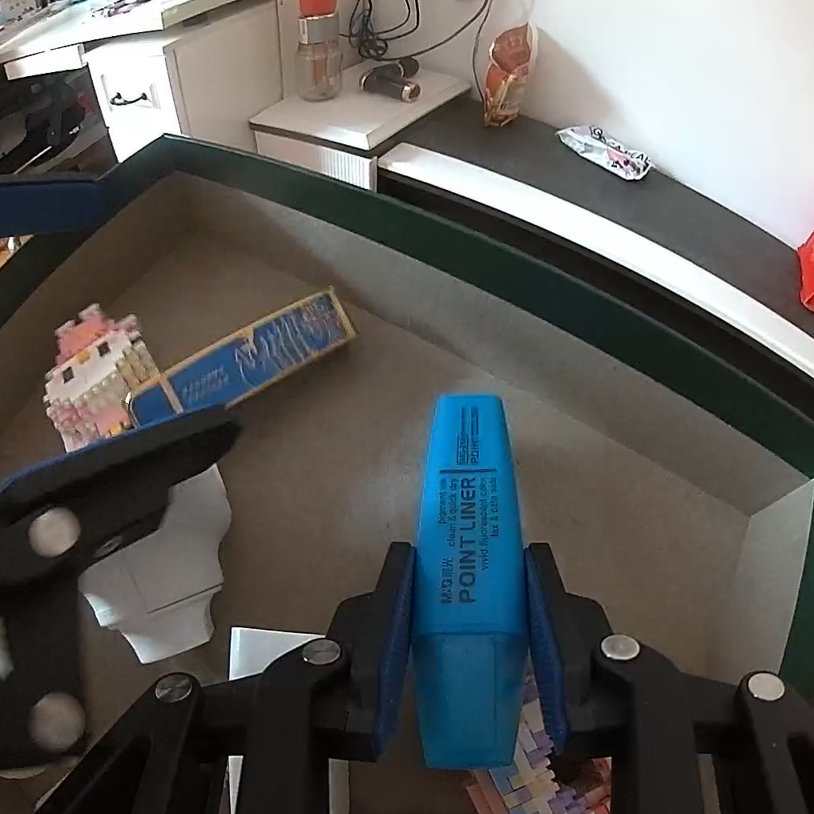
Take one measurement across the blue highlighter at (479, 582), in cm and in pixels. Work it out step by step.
Actual size ~ 2.4 cm
Edges: (414, 582), (524, 582)
Apparent size = 524 - 414 = 110 px
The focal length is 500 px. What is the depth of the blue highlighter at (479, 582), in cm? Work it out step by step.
Distance from the camera = focal length * actual size / apparent size = 500 * 2.4 / 110 = 10.9 cm
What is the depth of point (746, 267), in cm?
76.0
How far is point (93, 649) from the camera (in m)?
0.110
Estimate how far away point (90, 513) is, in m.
0.064
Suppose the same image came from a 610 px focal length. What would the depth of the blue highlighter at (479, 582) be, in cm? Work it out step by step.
Distance from the camera = focal length * actual size / apparent size = 610 * 2.4 / 110 = 13.3 cm
